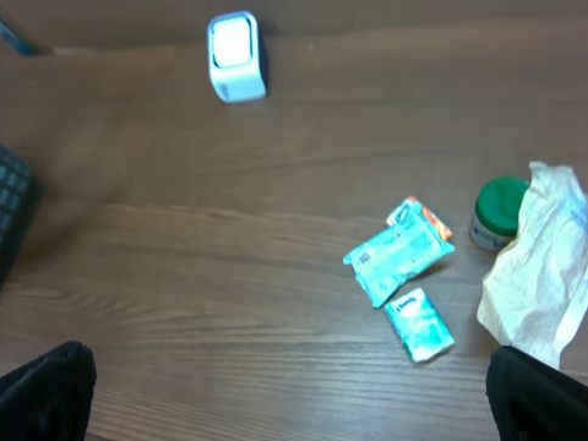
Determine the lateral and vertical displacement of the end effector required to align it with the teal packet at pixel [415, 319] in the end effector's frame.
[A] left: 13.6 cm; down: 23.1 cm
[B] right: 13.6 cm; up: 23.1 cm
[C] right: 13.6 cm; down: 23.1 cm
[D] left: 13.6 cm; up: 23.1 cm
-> C
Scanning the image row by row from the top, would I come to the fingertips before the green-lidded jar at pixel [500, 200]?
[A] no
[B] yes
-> A
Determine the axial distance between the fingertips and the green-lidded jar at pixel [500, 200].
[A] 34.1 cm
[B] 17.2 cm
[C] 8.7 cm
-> A
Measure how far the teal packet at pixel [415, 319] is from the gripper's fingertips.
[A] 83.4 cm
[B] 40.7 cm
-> B
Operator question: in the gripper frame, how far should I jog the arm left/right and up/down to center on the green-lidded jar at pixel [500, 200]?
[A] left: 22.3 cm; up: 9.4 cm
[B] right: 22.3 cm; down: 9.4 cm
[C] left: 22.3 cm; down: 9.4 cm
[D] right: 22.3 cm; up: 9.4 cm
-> B
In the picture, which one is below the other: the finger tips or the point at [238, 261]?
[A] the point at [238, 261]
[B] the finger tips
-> B
